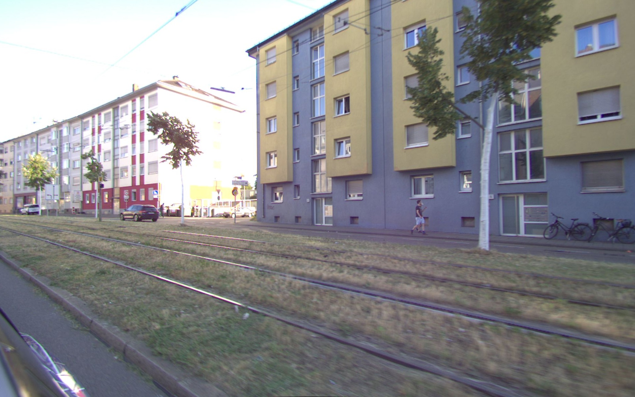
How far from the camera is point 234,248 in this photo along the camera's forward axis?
9.74m

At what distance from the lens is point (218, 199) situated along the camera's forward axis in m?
41.3

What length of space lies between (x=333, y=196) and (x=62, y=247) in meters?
16.1

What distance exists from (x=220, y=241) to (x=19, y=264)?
5427 mm

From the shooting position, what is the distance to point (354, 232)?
20.3m

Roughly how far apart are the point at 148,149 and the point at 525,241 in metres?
41.8

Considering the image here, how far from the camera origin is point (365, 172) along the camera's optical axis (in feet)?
67.6

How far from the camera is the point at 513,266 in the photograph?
762 centimetres

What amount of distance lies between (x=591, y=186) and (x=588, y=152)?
1565mm

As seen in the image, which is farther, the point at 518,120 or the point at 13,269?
the point at 518,120

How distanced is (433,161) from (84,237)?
1641 cm

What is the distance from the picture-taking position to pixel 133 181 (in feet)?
144

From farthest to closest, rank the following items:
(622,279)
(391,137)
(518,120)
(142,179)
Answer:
1. (142,179)
2. (391,137)
3. (518,120)
4. (622,279)

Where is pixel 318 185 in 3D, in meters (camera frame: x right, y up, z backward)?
(0.48, 0.89, -24.42)

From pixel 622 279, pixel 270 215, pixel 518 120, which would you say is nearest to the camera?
pixel 622 279

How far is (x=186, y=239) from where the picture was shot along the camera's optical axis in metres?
12.5

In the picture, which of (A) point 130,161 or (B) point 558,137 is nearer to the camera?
(B) point 558,137

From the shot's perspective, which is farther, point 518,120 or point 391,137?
point 391,137

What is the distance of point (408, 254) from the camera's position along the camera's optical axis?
8.91 meters

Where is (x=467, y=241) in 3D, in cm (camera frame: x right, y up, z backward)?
(727, -199, -1549)

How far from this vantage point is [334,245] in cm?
1098

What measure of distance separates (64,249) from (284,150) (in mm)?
17681

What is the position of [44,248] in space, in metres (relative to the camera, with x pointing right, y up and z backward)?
(-7.96, -1.49, -9.78)
